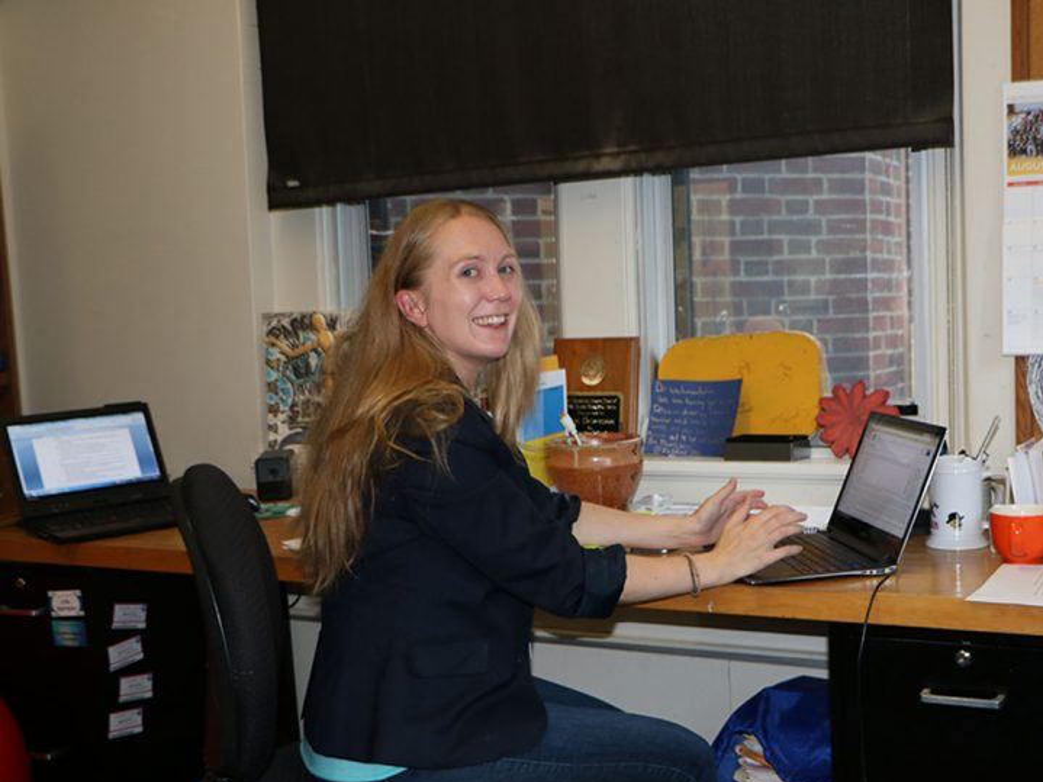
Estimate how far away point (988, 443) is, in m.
2.321
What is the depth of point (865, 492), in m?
2.152
